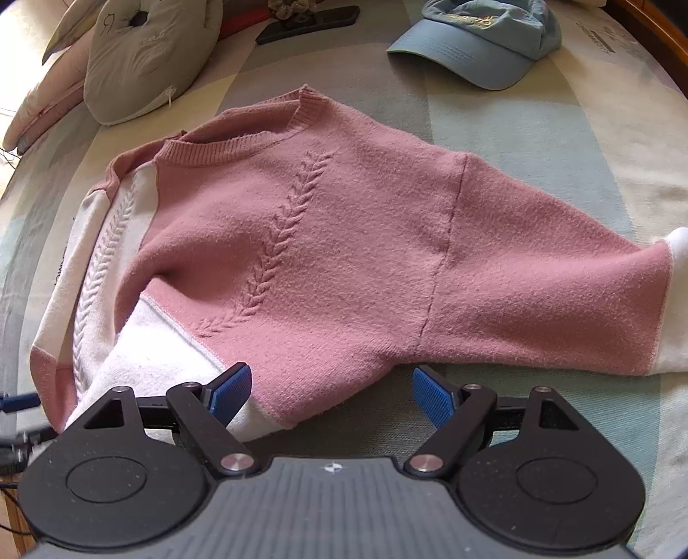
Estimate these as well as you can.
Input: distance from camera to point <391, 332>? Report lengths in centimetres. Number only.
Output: 18.3
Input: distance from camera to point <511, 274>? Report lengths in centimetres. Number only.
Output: 17.3
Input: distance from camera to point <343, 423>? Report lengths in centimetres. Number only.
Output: 18.3
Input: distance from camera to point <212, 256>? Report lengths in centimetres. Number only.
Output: 23.2
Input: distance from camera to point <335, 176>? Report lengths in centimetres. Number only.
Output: 23.7
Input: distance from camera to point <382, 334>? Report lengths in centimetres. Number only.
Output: 18.5
